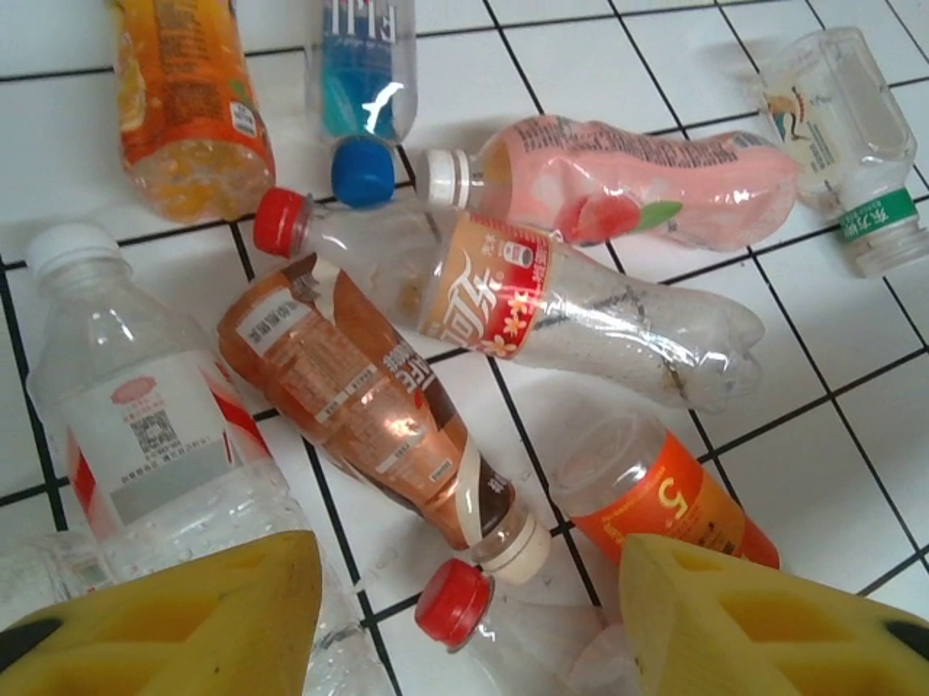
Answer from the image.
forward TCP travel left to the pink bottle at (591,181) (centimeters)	21
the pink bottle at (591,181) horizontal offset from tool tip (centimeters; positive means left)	-6
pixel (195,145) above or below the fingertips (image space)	above
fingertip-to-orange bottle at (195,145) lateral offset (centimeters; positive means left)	+11
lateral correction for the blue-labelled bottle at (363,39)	left
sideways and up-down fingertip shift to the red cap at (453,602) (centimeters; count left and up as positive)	(+0, -11)
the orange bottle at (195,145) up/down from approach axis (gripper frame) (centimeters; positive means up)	+4
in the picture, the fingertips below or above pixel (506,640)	above
